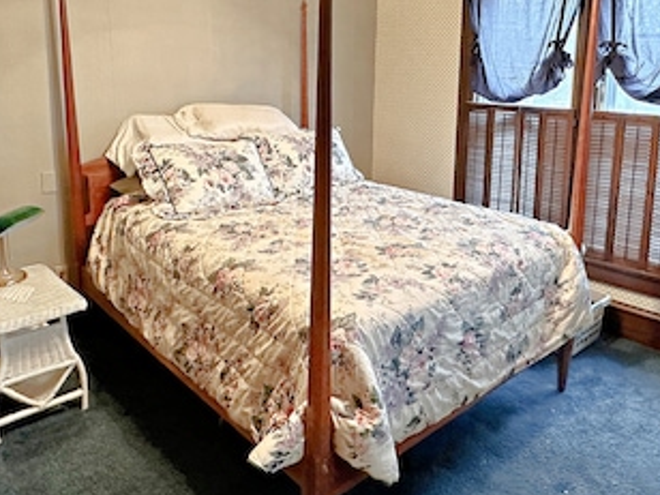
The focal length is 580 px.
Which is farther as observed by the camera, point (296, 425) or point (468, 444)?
point (468, 444)

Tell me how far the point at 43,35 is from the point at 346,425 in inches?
90.9

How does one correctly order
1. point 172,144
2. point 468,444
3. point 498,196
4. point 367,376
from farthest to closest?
1. point 498,196
2. point 172,144
3. point 468,444
4. point 367,376

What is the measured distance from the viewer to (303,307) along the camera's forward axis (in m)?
1.72

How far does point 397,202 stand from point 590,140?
1090 millimetres

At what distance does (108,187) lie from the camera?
2.98m

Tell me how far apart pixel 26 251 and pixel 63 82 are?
83 cm

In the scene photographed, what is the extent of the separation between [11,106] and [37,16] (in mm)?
433

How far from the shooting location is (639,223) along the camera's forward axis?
2838 mm

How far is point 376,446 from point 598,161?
2111mm

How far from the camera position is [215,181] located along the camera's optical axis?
2746 millimetres

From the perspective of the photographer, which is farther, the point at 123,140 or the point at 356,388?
the point at 123,140

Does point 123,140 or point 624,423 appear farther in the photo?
point 123,140

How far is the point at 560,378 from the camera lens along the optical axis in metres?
2.56

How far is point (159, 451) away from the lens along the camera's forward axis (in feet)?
7.52

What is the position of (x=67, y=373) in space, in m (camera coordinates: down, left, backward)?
(0.48, 1.02, -2.50)

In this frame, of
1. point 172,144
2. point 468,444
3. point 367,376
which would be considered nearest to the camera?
point 367,376

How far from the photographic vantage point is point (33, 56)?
2734 millimetres

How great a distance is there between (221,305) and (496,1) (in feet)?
7.93

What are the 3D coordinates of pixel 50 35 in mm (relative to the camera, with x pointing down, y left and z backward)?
(-1015, 1304, -2755)

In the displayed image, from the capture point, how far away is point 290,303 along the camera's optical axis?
1746 mm

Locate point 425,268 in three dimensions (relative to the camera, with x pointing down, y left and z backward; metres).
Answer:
(0.06, -0.34, -1.98)

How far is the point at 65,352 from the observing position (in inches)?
98.4
